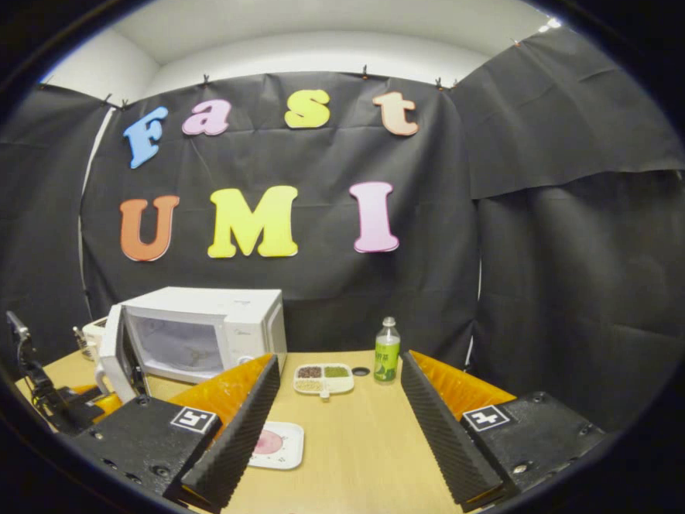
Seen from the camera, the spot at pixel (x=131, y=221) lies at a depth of 75 cm.
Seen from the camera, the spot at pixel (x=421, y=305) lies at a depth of 89 cm.
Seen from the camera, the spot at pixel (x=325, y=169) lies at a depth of 87 cm.
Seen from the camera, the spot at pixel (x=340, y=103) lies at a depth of 87 cm.
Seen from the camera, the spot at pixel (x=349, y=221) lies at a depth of 87 cm.
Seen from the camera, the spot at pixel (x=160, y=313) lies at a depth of 45 cm.
